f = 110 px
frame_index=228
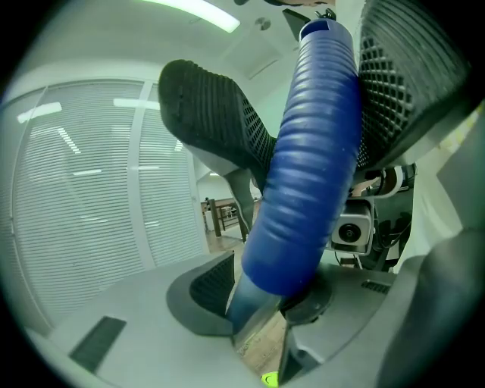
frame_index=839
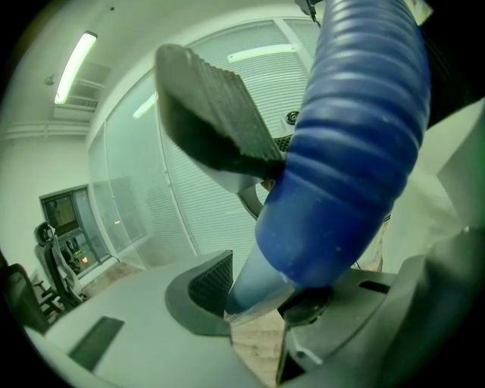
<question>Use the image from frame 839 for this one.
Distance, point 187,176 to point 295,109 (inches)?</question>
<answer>The straight-line distance between point 187,176 and point 295,109 is 34.6 inches.</answer>
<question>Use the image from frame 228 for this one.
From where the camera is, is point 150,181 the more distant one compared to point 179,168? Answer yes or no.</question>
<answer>no</answer>
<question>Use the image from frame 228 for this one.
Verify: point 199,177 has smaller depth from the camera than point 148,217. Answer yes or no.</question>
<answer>no</answer>
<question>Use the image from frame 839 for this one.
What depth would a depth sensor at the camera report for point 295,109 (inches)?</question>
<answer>Point 295,109 is at a depth of 23.2 inches.</answer>
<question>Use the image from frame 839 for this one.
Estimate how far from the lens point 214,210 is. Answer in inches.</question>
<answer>The depth of point 214,210 is 32.6 inches.</answer>
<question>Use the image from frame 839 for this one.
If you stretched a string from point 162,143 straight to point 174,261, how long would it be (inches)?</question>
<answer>The segment joining point 162,143 and point 174,261 has a length of 47.9 inches.</answer>
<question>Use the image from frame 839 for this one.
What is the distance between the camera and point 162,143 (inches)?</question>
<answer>Looking through the camera, point 162,143 is about 30.2 inches away.</answer>
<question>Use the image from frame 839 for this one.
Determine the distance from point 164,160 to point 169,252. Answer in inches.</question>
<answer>From point 164,160 to point 169,252 it is 38.1 inches.</answer>
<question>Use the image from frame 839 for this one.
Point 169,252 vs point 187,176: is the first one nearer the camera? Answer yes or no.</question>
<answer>no</answer>
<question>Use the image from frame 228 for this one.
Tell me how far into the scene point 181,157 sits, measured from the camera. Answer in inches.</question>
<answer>The distance from the camera to point 181,157 is 35.4 inches.</answer>
